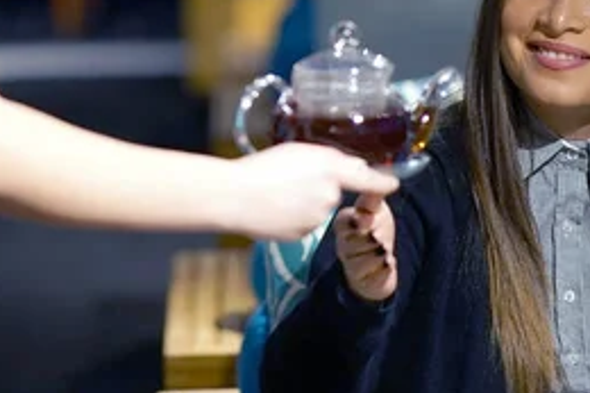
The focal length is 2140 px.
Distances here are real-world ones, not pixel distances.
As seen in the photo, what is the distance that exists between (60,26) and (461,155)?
28.6ft

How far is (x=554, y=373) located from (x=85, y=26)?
345 inches

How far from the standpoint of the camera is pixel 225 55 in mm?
7749

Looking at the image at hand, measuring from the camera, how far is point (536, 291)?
221 cm

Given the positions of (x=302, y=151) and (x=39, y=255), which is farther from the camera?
(x=39, y=255)

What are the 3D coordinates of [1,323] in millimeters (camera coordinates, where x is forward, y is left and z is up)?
(5575, 759, -328)

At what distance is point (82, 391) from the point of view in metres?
4.87

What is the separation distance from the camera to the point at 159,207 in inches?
57.7

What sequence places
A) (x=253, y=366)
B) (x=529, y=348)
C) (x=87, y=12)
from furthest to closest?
(x=87, y=12) → (x=253, y=366) → (x=529, y=348)

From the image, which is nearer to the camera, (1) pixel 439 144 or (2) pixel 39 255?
(1) pixel 439 144

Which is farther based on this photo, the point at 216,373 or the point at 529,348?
the point at 216,373

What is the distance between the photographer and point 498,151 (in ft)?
7.36

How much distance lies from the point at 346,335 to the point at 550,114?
0.38 meters

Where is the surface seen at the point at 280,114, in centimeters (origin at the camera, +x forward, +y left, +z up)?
(169, 1, 6)

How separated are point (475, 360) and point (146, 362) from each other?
3005 mm

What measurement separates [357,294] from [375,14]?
338 cm

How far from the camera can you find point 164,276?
20.1 feet

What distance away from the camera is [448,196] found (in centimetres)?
225

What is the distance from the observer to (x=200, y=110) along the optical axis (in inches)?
346

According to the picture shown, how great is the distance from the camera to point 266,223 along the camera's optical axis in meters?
1.50

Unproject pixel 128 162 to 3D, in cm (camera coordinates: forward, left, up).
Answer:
(146, 11, 2)

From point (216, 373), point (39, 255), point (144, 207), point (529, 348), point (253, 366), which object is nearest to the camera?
point (144, 207)

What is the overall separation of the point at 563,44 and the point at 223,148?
3278 mm
